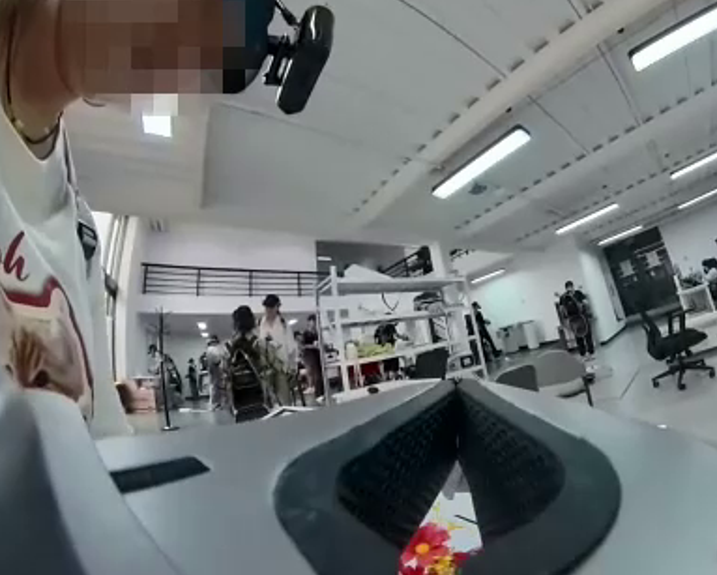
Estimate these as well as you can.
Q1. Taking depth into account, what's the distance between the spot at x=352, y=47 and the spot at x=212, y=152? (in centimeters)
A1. About 168.7 centimeters.

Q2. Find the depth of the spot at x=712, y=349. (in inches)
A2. About 64.6 inches.

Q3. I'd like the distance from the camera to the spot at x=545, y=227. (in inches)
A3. About 156.8 inches.

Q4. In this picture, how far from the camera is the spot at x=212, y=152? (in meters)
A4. About 2.551 meters.

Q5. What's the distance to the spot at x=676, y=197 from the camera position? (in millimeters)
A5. About 2640 millimeters.

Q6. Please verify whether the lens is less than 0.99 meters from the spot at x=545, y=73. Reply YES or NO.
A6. NO.

